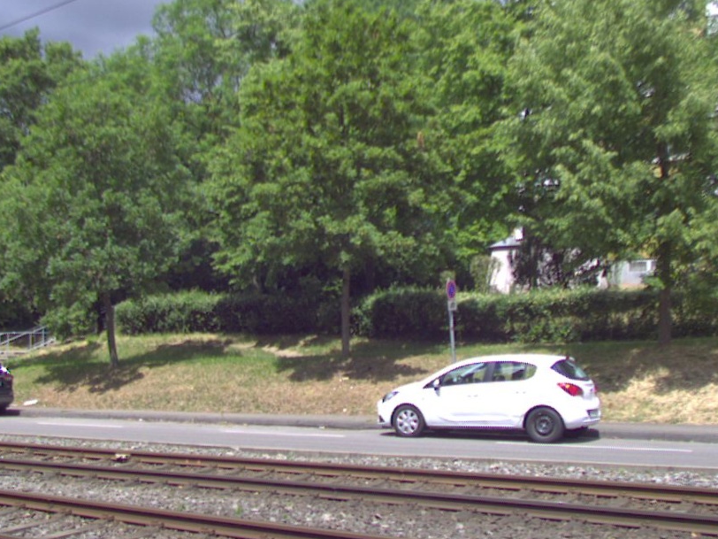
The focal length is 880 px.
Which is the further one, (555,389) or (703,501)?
(555,389)

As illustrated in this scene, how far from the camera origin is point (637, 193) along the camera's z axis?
59.8ft

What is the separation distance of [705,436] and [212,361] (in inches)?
615

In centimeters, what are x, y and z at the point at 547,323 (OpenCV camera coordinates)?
(526, 152, 2566)

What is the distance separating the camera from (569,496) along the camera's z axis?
9.30 m

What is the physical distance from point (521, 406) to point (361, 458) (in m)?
4.16

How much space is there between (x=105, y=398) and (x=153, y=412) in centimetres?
343

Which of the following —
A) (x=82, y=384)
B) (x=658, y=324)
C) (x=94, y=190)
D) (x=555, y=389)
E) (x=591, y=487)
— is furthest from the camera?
(x=82, y=384)

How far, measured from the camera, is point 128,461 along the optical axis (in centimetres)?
1317

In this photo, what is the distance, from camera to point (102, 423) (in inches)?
836

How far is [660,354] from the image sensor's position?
1960 cm

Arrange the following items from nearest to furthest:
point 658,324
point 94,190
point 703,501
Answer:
point 703,501 < point 658,324 < point 94,190

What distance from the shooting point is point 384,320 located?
29.6 metres

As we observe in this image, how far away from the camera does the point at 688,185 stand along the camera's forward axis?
57.5 feet

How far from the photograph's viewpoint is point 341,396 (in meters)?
21.9

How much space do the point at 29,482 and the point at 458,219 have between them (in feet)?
63.4

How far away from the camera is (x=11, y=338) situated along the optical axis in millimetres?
48635

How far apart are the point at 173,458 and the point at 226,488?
2.80m

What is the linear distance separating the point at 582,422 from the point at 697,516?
7452mm

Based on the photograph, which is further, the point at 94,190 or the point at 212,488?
the point at 94,190

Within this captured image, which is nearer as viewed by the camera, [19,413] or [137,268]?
[19,413]

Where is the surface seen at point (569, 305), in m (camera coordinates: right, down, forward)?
(5.76, 1.01, 25.27)

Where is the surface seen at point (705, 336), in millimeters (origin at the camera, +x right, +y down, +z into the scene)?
(7659, 1509, 20677)
